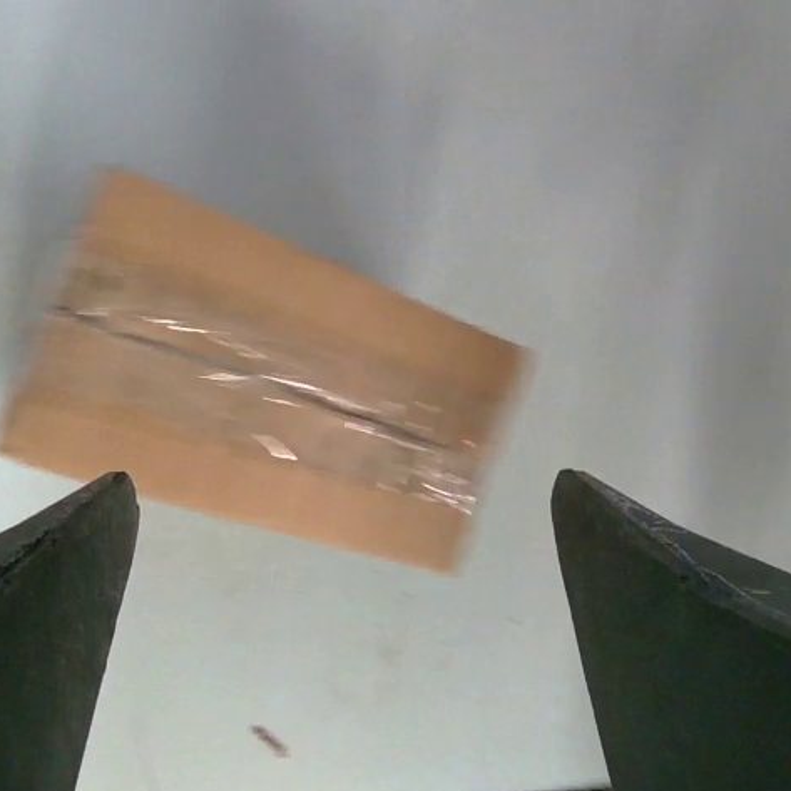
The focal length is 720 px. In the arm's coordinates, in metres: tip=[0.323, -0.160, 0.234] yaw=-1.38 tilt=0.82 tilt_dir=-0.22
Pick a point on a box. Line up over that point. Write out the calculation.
Box: at (290, 400)
Where the gripper would land: (225, 412)
Gap right in the picture ≈ 0.024 m
Gap up in the picture ≈ 0.003 m
Picture right, in the arm's axes = (cos(yaw), sin(yaw)) = (cos(-1.38), sin(-1.38)) = (0.190, -0.982)
Picture up, in the arm's axes = (-sin(yaw), cos(yaw)) = (0.982, 0.190)
Move = gap right × picture right + gap up × picture up = 0.024 × (0.190, -0.982) + 0.003 × (0.982, 0.190) = (0.008, -0.023) m
New position = tip + move = (0.323, -0.160) + (0.008, -0.023) = (0.331, -0.183) m
Distance to move = √(0.008² + (-0.023)²) = 0.024 m
Lined up to begin with (within 0.02 m)? 0.024 ≥ 0.02, so no
